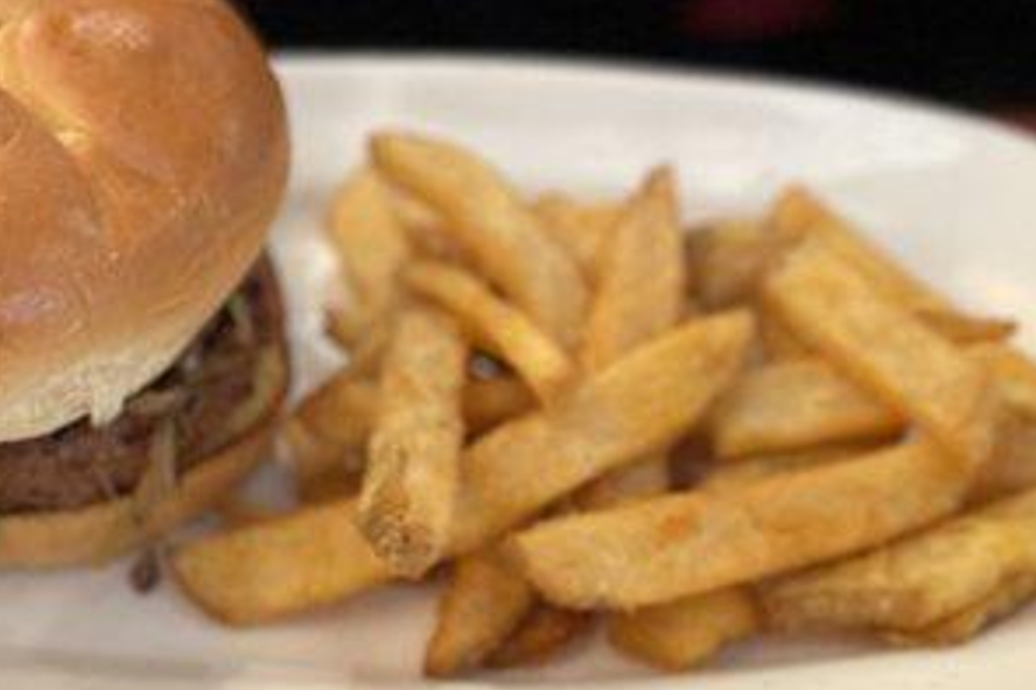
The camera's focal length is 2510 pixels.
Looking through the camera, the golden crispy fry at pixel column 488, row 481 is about 39 cm away.
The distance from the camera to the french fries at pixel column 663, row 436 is 39 cm.
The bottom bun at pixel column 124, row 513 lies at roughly 41 cm from the camera.
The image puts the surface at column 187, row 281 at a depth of 38 cm.
